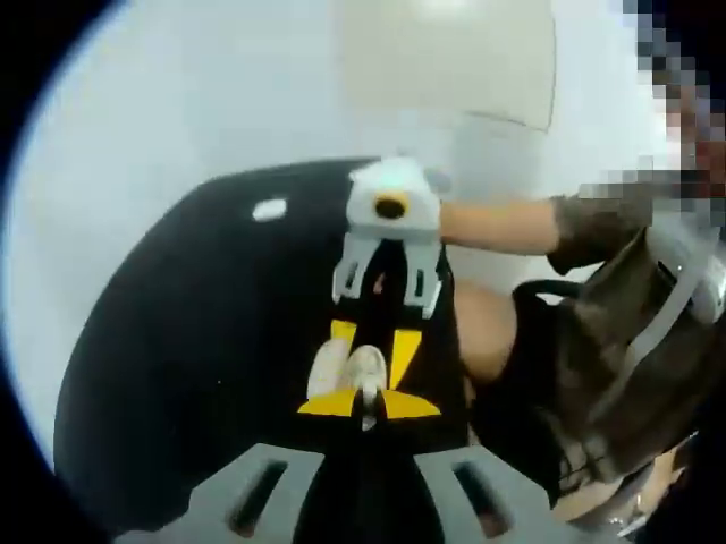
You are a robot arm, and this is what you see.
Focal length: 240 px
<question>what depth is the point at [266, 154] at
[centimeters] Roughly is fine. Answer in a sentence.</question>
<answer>Looking through the camera, the point at [266, 154] is about 58 cm away.</answer>
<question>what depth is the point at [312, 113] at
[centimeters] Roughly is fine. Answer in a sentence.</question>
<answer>Looking through the camera, the point at [312, 113] is about 50 cm away.</answer>
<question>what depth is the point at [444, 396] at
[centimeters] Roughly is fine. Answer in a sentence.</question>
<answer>Looking through the camera, the point at [444, 396] is about 17 cm away.</answer>
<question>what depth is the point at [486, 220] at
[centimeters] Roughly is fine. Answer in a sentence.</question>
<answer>Looking through the camera, the point at [486, 220] is about 27 cm away.</answer>
